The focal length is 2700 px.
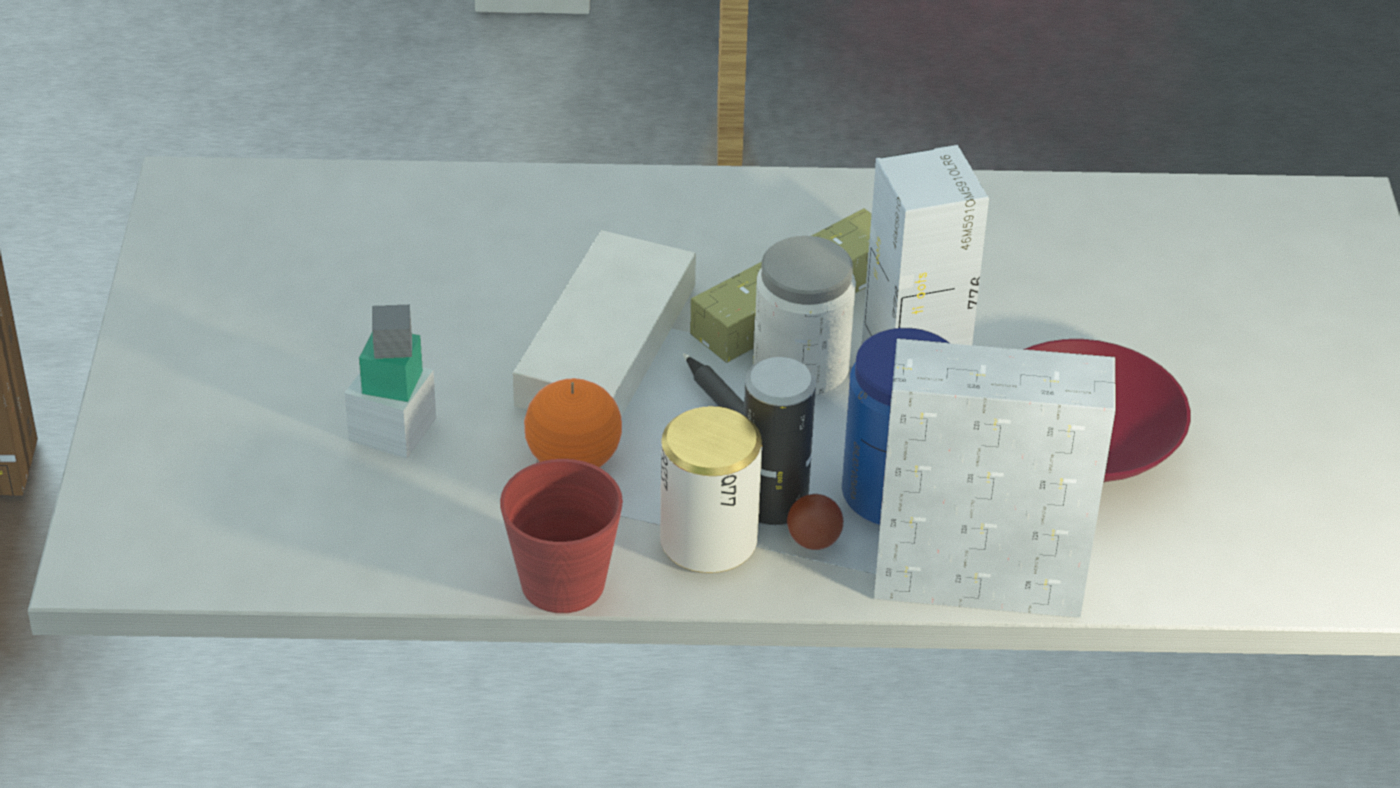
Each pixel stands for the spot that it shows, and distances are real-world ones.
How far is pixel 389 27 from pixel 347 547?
2089 millimetres

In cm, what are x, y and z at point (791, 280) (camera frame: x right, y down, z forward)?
(7.2, -8.9, 212.7)

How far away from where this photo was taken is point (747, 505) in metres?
2.009

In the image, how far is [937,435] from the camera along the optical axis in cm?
191.0

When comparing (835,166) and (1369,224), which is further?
(835,166)

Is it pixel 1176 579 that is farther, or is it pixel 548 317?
pixel 548 317

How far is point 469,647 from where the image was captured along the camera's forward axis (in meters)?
3.111

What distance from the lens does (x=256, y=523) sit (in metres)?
2.076

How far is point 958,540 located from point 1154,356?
0.351m

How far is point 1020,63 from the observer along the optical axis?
3.993 meters

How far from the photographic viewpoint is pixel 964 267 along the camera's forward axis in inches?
83.07

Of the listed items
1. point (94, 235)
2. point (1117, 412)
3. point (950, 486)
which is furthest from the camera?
point (94, 235)

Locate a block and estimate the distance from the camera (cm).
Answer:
(392,331), 206.8 cm

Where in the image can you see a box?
[925, 245]

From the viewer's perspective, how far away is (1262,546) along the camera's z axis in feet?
6.818

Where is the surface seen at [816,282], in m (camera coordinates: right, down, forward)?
(0.092, -0.088, 2.125)

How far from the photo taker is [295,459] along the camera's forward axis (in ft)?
6.985

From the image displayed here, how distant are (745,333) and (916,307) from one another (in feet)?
0.534

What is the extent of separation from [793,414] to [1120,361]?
0.332m
